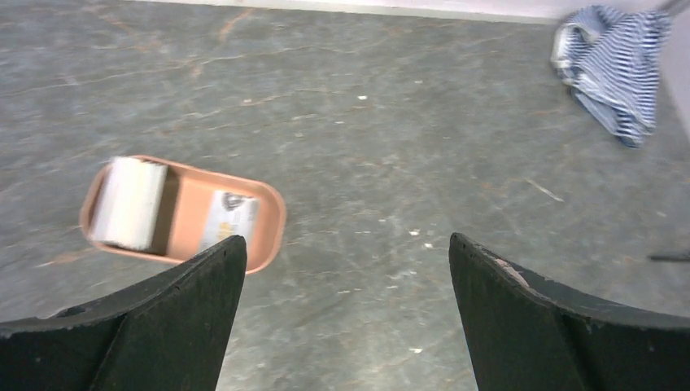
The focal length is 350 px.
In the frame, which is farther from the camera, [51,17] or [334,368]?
[51,17]

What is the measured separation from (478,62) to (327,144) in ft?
0.992

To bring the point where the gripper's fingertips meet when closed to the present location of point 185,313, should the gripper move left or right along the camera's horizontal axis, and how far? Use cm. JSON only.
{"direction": "left", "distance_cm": 4.2}

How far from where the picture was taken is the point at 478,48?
582mm

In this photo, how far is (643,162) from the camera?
1.986ft

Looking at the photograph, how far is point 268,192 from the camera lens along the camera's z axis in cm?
39.6

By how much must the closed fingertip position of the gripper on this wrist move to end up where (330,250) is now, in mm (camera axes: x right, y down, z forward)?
(-22, 47, 279)

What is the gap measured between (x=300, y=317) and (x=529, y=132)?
1.468 feet

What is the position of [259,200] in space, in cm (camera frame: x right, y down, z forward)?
(-10.8, 0.5, 41.6)

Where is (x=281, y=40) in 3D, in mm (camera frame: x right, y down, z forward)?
(-98, -220, 493)

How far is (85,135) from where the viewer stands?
39.5 cm

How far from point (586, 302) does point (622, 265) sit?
1.928ft

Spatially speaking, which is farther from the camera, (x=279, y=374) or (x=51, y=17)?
(x=51, y=17)

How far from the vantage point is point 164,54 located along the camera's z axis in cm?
44.5

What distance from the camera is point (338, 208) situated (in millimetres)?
445

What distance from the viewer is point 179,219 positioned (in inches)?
15.40

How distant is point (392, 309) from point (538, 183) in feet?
0.993

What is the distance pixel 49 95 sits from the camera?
0.397 meters

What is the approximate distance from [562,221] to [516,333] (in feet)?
1.698

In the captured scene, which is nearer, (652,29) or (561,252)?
(561,252)

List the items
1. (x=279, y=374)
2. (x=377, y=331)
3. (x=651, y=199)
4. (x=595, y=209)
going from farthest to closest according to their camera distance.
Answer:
1. (x=651, y=199)
2. (x=595, y=209)
3. (x=377, y=331)
4. (x=279, y=374)

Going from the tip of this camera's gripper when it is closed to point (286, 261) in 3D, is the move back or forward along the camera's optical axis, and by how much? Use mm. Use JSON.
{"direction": "forward", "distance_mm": 262}

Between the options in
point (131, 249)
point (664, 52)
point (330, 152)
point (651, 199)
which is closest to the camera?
point (131, 249)

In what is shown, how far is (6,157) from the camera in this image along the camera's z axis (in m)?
0.370

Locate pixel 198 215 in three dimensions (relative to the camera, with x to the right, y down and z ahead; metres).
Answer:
(-0.172, 0.021, 0.397)

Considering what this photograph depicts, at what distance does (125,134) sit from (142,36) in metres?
0.138

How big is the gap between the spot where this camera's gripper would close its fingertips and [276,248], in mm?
242
